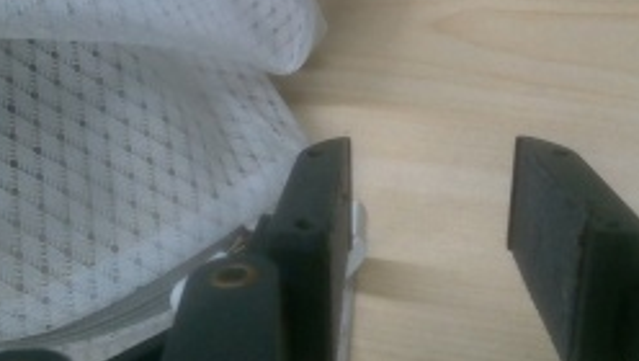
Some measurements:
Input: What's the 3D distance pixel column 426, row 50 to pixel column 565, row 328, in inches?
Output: 5.4 inches
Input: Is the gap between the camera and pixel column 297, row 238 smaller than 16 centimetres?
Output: yes
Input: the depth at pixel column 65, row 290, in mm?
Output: 206 millimetres
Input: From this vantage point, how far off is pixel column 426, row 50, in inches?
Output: 7.7 inches
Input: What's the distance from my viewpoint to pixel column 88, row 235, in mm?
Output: 206 millimetres
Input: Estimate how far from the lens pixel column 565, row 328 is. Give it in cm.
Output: 7.7 centimetres
